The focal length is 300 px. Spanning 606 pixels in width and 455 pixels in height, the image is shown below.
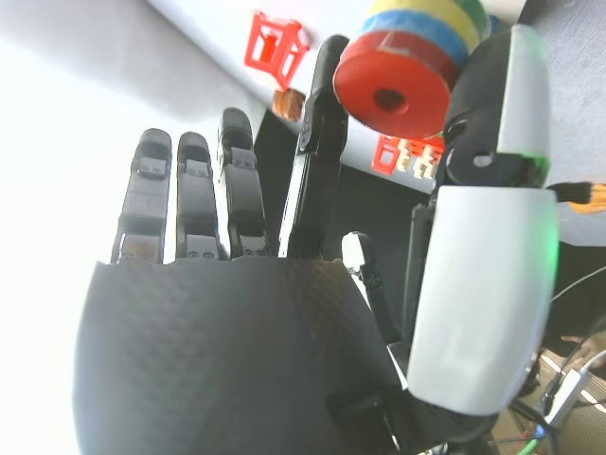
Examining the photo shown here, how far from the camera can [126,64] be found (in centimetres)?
25.7

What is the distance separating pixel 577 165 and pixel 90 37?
1.365ft

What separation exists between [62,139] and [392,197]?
525mm

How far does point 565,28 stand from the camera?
12.5cm

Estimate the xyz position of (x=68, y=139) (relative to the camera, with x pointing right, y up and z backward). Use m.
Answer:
(-0.199, 0.081, -0.243)

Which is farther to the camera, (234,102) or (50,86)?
(234,102)

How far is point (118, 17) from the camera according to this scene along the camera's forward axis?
0.780 ft

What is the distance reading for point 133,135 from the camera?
0.287 m

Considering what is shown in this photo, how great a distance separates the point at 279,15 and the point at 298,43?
0.070ft

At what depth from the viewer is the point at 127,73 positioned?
10.24 inches

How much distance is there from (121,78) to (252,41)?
139mm

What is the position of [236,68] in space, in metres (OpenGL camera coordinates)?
(-0.076, 0.183, -0.322)

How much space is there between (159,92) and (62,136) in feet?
0.324

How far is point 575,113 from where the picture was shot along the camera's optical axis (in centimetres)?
17.9

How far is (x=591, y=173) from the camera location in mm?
252

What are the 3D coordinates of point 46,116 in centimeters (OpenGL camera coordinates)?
(-20.1, 9.3, -22.3)

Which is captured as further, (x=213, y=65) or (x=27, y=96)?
(x=213, y=65)

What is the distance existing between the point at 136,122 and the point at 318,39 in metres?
0.193

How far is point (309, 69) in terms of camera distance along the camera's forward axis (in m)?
0.263

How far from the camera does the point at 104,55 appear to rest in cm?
24.0

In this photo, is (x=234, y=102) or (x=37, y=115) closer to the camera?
(x=37, y=115)
